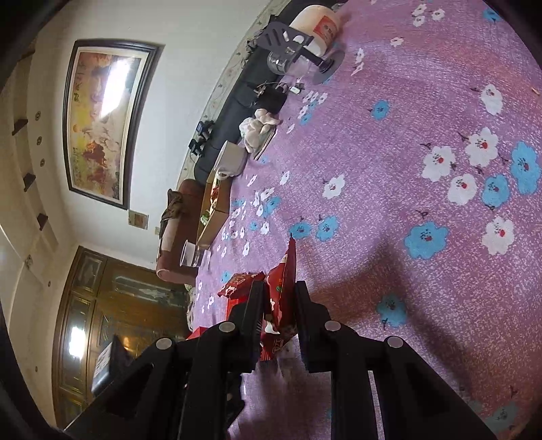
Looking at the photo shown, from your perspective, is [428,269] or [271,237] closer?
[428,269]

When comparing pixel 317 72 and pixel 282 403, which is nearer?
pixel 282 403

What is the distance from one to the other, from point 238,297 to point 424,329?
0.210 m

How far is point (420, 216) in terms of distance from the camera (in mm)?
104

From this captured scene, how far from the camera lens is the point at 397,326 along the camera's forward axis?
9.7 cm

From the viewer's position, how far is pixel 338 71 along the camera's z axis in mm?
225

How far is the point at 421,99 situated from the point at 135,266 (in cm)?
384.9

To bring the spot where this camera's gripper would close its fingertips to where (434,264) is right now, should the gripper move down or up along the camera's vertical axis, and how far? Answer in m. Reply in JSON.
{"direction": "up", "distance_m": 0.019}

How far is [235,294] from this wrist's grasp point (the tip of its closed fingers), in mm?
131

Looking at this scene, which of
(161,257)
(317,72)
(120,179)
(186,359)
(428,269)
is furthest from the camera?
(120,179)

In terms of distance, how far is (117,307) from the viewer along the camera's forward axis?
7.763ft

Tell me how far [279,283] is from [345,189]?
11.3cm

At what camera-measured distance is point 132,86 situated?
1.087 metres

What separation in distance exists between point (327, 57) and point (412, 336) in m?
0.404

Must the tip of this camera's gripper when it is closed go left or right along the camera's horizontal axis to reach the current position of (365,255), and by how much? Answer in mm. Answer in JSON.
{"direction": "right", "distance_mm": 61}

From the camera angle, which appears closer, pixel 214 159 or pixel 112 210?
pixel 214 159

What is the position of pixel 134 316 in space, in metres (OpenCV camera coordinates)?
(-2.179, 1.270, 2.469)

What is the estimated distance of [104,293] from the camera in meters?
2.357

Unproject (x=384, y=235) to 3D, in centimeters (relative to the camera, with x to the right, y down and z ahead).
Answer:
(7.1, 0.1, 12.5)

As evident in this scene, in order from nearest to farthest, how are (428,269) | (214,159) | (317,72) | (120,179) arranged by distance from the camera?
(428,269), (317,72), (214,159), (120,179)

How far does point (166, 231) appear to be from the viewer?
1.495 metres

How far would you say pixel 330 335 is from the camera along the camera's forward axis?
0.225 ft

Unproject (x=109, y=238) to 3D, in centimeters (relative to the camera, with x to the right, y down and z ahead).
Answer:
(-261.1, 7.7, 250.3)

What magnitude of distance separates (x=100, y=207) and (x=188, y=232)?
1.720 metres

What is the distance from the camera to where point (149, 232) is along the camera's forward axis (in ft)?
8.190

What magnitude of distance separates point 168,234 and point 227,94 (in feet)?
3.914

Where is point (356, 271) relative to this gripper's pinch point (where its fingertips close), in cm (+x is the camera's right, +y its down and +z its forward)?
(5.6, -1.0, 0.8)
